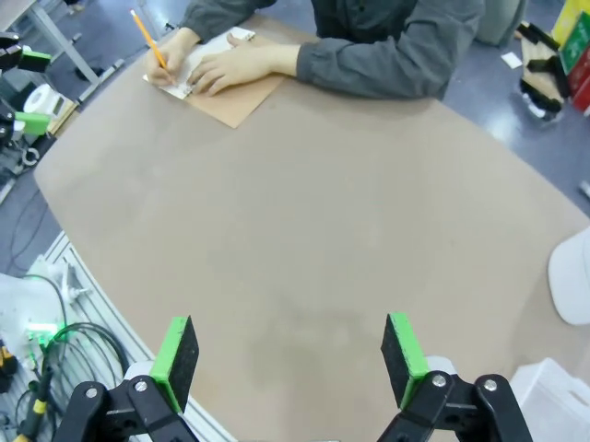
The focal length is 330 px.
Estimate the distance from the camera to the surface at (76, 238). Give it in mm. -> 500 mm from the camera.
What's the as-the-crow-flies distance from the surface at (493, 156) to the surface at (325, 50) (mm)? -> About 316 mm, straight-line.
Estimate the real-world distance between the surface at (141, 222) and the surface at (514, 49). Give it in mm. -> They're about 2366 mm apart.
Would the surface at (514, 49) be more than 900 mm from the camera in this shot? -> yes
